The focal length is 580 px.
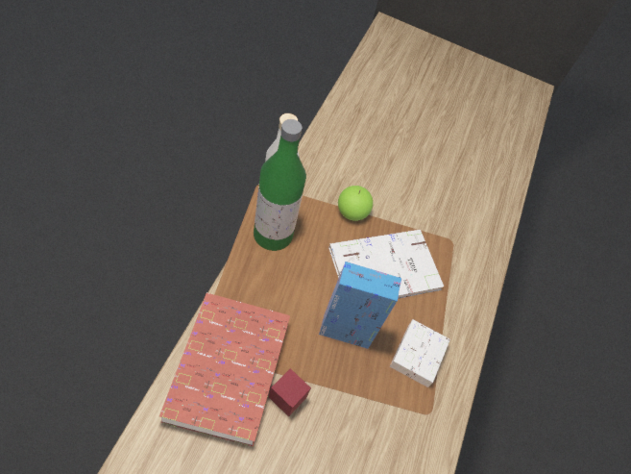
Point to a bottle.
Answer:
(280, 191)

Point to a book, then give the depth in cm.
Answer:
[226, 370], 93.6 cm

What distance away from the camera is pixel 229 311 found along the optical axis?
3.249 feet

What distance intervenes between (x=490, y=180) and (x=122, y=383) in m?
1.156

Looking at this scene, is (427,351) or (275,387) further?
(427,351)

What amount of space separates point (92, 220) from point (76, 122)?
0.433 m

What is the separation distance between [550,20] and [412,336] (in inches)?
34.44

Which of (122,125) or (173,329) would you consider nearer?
(173,329)

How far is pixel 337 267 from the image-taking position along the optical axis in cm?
110.0

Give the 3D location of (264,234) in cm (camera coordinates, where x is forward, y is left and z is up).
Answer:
(106.7, 9.2, 0.5)

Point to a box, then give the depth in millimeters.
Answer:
(359,305), 906 millimeters

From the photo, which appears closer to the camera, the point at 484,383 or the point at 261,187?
the point at 261,187

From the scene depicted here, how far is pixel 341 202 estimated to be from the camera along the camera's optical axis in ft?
3.728

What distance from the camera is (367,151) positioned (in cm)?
127.8

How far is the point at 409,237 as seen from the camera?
1.154 metres

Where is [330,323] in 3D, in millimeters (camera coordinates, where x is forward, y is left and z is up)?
(982, -26, -146)

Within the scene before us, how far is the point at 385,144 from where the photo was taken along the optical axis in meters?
1.297

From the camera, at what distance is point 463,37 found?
1505 millimetres

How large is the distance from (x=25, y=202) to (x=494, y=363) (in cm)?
162.0

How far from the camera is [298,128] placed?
2.872 ft
